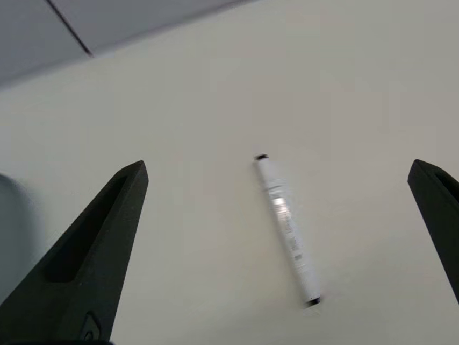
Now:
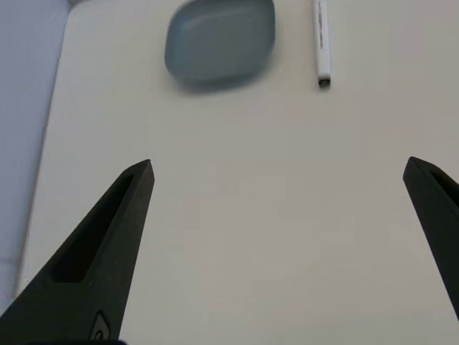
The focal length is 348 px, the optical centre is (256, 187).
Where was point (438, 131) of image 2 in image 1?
[223, 334]
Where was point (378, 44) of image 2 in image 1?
[157, 229]
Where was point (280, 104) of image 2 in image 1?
hidden
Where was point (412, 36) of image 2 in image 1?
[190, 214]
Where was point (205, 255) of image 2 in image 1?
out of view
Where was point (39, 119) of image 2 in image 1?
out of view
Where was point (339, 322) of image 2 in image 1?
out of view
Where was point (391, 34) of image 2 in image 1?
[169, 213]
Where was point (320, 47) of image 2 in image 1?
hidden
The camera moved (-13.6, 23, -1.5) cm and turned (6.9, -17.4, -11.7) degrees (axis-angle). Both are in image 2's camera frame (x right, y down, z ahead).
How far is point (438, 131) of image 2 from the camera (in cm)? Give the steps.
Match in image 1: (223, 334)
Lens distortion: small
Corrected for the turn = (223, 334) rotated by (-6.9, 17.4, 11.7) degrees = (294, 388)
Parallax in y = 388 - 131 = 257 px
Pixels from centre = 388 - 187 = 201 px
Depth = (focal length * move down - pixels from centre * move ahead) / parallax = (348 * 23 - 201 * (-1.5)) / 257 = (8004 - (-301.5)) / 257 = 8305.5 / 257 = 32.3 cm
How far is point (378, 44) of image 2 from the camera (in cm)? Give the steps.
Match in image 1: (157, 229)
Lens distortion: small
Corrected for the turn = (157, 229) rotated by (-6.9, 17.4, 11.7) degrees = (253, 260)
Parallax in y = 260 - 44 = 216 px
Pixels from centre = 260 - 187 = 73 px
Depth = (focal length * move down - pixels from centre * move ahead) / parallax = (348 * 23 - 73 * (-1.5)) / 216 = (8004 - (-109.5)) / 216 = 8113.5 / 216 = 37.6 cm
